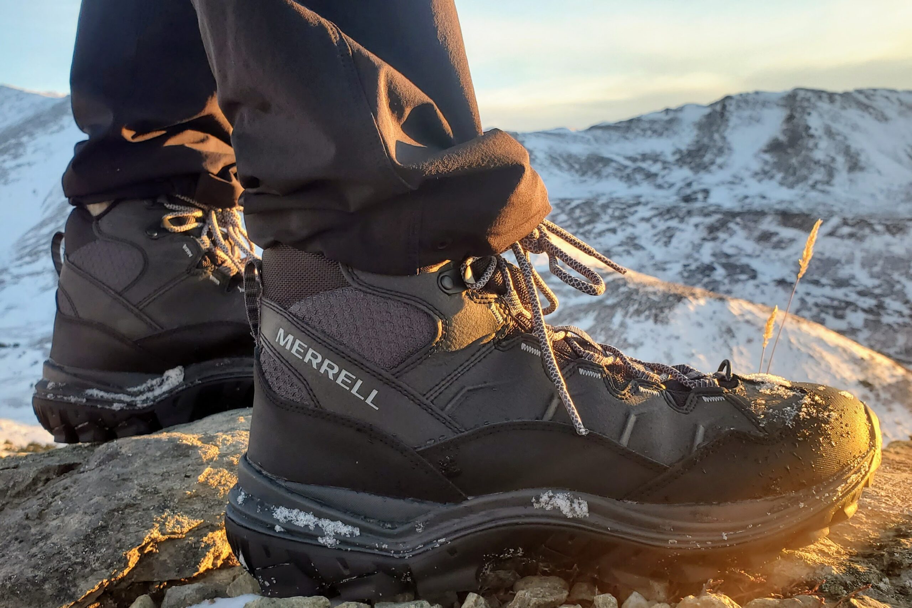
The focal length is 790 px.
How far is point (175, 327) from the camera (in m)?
0.520
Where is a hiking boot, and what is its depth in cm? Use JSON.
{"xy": [513, 437], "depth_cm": 35.9}
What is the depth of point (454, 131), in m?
0.368
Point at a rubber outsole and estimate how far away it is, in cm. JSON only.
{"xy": [499, 546], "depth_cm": 35.5}
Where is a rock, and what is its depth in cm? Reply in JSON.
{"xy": [541, 582], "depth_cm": 35.9}
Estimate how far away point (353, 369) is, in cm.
34.9
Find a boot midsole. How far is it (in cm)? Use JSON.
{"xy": [518, 509], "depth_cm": 35.8}
